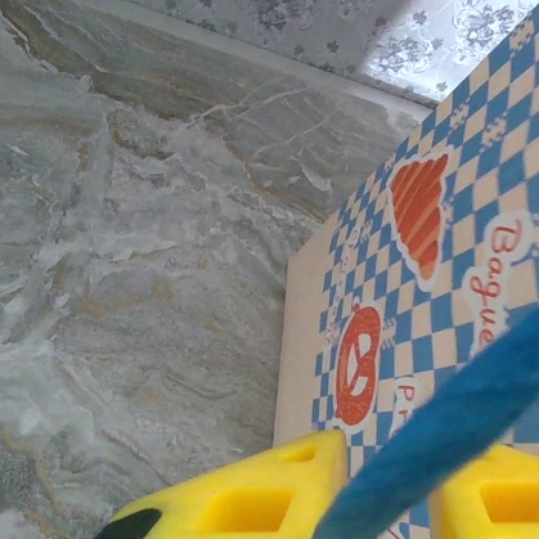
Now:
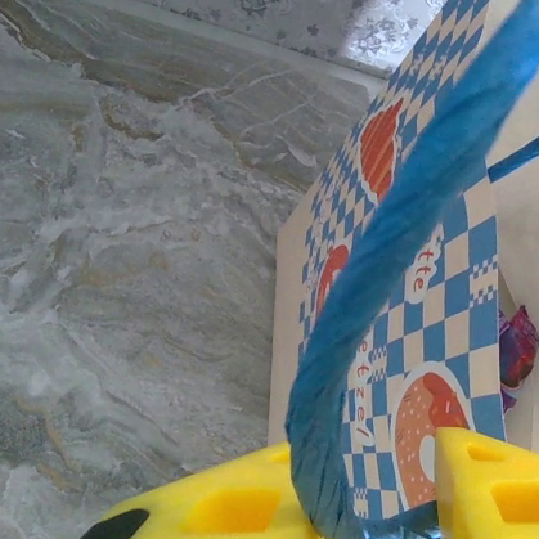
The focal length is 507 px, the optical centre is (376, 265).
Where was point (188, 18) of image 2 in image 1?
[203, 30]
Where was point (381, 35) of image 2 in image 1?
[403, 54]
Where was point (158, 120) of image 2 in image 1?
[168, 138]
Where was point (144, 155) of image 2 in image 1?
[152, 175]
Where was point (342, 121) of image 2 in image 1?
[359, 143]
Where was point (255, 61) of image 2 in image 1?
[271, 77]
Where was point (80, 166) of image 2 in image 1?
[84, 186]
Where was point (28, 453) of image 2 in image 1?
[15, 497]
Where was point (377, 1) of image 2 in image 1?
[402, 21]
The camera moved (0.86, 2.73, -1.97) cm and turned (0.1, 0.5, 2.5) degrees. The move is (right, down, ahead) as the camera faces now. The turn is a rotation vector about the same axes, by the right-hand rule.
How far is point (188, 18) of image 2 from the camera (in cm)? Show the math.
Match in image 1: (203, 30)
Lens distortion: small
Without the rotation = (203, 30) rotated by (-0.1, -0.5, -2.5) degrees = (188, 38)
Parallax in y = 38 − 18 = 20 px
Pixels from centre = 38 − 265 = -227 px
Depth = (focal length × move down − pixels from centre × move ahead) ÷ parallax = (507 × 2.73 − (-227) × (-1.97)) ÷ 20 = (1384.11 − 447.19) ÷ 20 = 936.92 ÷ 20 = 46.8 cm
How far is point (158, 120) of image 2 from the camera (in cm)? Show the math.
Match in image 1: (168, 138)
Lens distortion: small
Without the rotation = (168, 138) rotated by (-0.1, -0.5, -2.5) degrees = (158, 148)
Parallax in y = 148 − 120 = 28 px
Pixels from centre = 148 − 265 = -117 px
Depth = (focal length × move down − pixels from centre × move ahead) ÷ parallax = (507 × 2.73 − (-117) × (-1.97)) ÷ 28 = (1384.11 − 230.49) ÷ 28 = 1153.62 ÷ 28 = 41.2 cm
